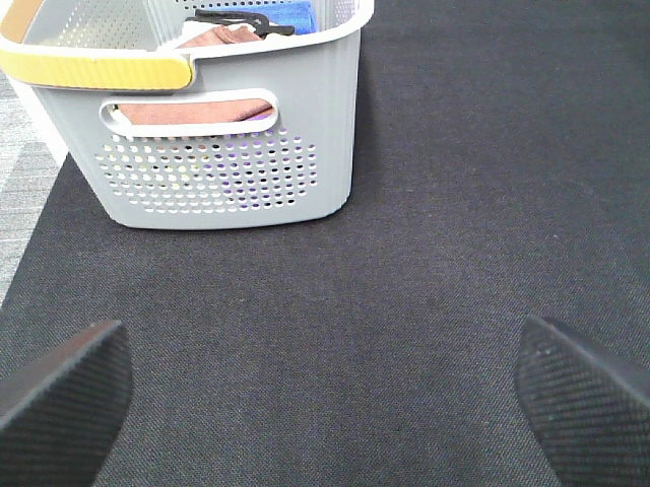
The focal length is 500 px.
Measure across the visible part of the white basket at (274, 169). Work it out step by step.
Real size: about 20.5 cm
Edges: (50, 114), (353, 114)
Size in pixels = 353 - 50 = 303 px
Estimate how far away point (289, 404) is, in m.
0.344
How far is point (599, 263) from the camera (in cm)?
40.7
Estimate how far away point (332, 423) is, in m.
0.336
